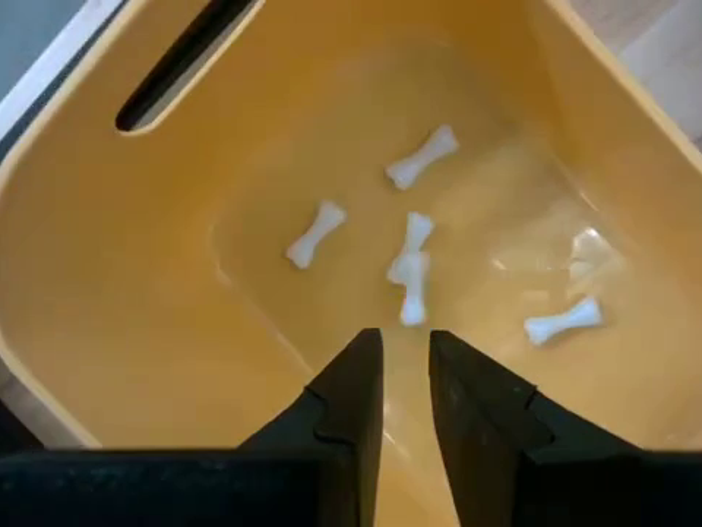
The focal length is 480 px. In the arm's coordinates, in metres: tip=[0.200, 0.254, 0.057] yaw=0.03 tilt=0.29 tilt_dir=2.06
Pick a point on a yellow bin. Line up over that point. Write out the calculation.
Yellow bin: at (84, 316)
Spot straight below the gripper: (415, 308)
Offset right in the picture ≈ -0.082 m
Offset up in the picture ≈ 0.006 m
Picture right, in the arm's axes = (cos(yaw), sin(yaw)) = (cos(0.03), sin(0.03)) = (1.000, 0.030)
Picture up, in the arm's axes = (-sin(yaw), cos(yaw)) = (-0.030, 1.000)
Move = offset right × picture right + offset up × picture up = -0.082 × (1.000, 0.030) + 0.006 × (-0.030, 1.000) = (-0.082, 0.004) m
Goal = tip + move = (0.200, 0.254) + (-0.082, 0.004) = (0.118, 0.258) m
Length of the move = √((-0.082)² + 0.004²) = 0.082 m
Lined up before the move (within 0.02 m)? 0.082 ≥ 0.02, so no
